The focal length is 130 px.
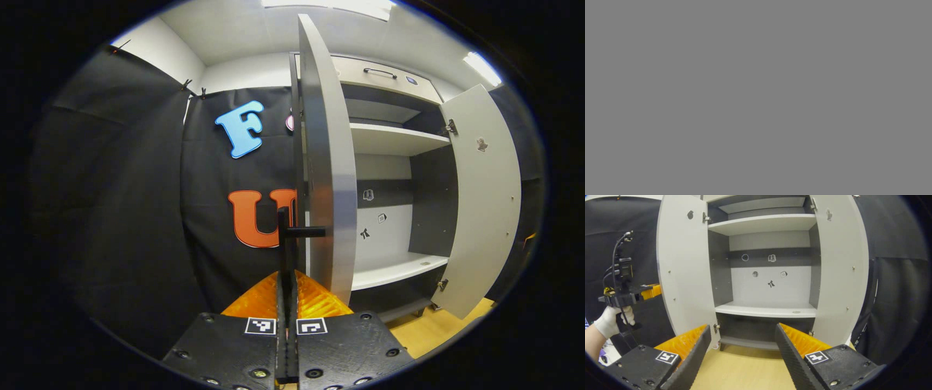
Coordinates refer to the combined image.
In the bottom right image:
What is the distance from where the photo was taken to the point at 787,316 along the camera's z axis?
55.7 centimetres

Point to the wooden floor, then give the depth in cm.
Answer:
(744,373), 55.5 cm

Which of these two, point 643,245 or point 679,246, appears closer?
point 679,246

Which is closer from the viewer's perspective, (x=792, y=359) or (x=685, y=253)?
(x=792, y=359)

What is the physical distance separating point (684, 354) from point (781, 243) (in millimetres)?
693

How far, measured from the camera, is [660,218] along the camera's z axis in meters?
0.211

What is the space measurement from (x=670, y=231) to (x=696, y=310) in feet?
1.186

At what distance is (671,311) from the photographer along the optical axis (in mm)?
334

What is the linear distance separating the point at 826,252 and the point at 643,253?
1.043 metres

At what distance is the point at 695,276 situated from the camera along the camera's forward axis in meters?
0.438

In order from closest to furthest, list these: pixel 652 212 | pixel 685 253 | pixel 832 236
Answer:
pixel 832 236 → pixel 685 253 → pixel 652 212

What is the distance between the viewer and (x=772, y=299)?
75.9 centimetres

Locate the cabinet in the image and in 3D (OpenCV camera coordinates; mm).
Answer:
(763, 223), at (33, -326, 451)

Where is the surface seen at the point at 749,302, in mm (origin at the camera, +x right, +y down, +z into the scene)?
(-53, 74, 778)

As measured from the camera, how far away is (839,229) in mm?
215

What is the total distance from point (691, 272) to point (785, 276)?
49.6 centimetres

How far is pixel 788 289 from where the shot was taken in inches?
28.35

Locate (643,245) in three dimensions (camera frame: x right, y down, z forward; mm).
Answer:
(-792, -347, 526)

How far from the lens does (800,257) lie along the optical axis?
0.642 metres
